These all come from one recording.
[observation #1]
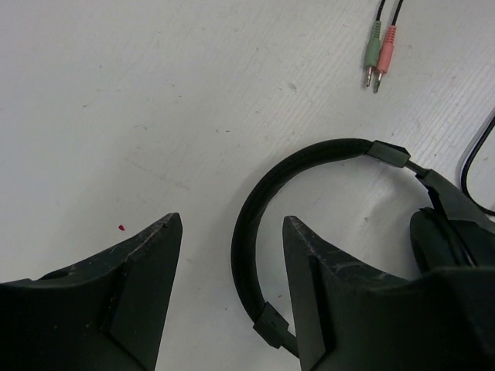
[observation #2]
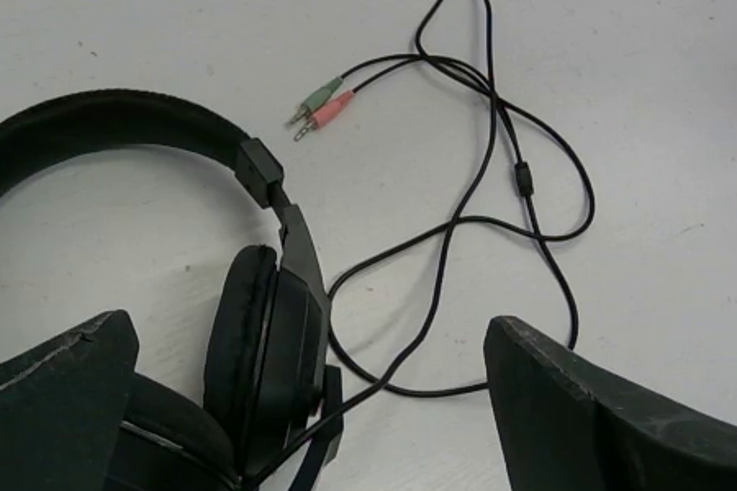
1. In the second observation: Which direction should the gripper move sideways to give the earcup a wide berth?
right
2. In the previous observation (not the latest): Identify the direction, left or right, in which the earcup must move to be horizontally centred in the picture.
left
